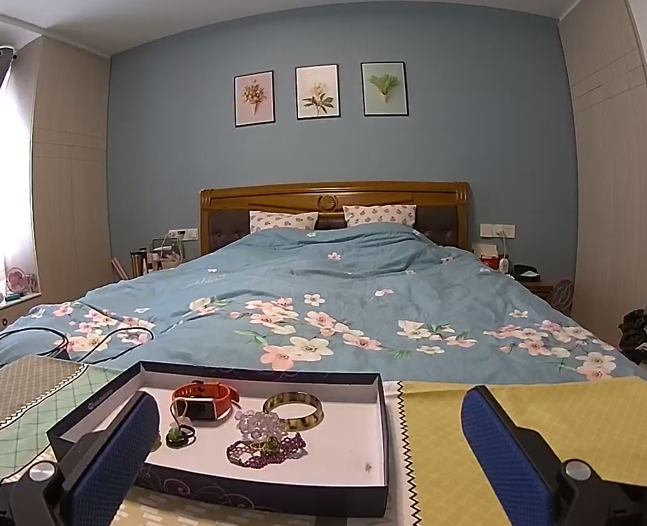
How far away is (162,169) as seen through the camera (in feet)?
8.695

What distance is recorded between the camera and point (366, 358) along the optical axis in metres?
0.683

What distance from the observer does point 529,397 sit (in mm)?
362

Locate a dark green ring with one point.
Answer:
(179, 438)

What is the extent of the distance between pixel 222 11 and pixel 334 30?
841 millimetres

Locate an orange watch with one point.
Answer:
(204,397)

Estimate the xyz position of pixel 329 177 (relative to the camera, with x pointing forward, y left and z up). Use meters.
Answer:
(2.468, -0.045, 0.571)

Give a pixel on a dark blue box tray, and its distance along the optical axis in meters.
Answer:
(269, 495), 0.223 meters

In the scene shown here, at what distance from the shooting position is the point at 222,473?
26.9 cm

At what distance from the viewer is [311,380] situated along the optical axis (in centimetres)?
40.4

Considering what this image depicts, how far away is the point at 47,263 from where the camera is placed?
6.904 ft

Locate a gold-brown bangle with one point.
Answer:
(294, 410)

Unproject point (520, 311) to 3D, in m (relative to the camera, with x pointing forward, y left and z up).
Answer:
(1.007, -0.593, -0.136)

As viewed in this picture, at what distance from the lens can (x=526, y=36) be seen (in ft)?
6.812

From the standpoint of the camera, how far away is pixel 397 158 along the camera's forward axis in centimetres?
238.0

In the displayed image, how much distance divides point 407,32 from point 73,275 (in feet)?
9.874

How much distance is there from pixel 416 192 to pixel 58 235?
252.4 cm

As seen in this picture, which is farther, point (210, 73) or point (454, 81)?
point (210, 73)

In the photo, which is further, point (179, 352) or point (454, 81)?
point (454, 81)

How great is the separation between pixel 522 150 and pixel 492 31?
36.12 inches

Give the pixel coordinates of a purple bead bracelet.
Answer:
(266, 449)

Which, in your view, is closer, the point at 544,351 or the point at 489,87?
the point at 544,351
